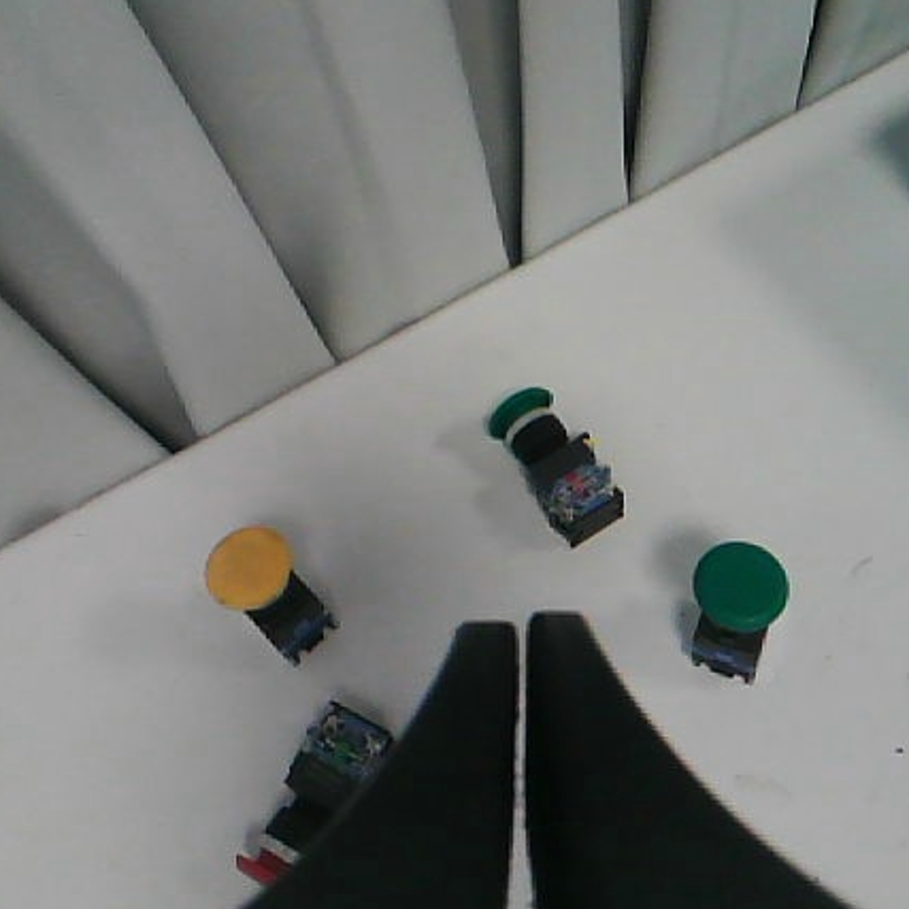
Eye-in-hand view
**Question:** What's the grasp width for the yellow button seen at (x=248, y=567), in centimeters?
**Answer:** Roughly 3.6 centimeters.

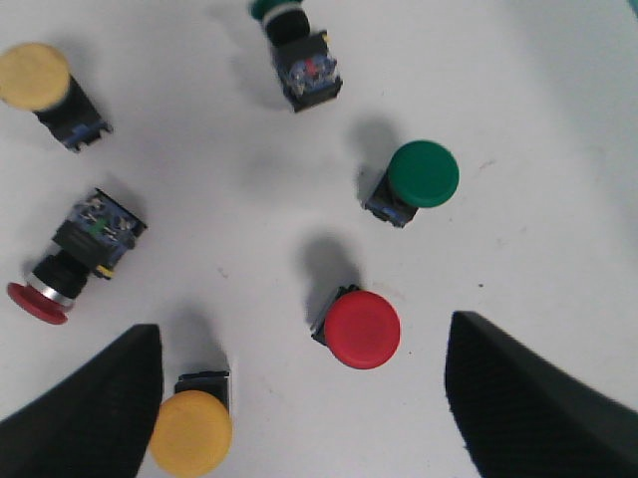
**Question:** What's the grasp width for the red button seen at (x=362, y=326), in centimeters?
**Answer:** Roughly 3.9 centimeters.

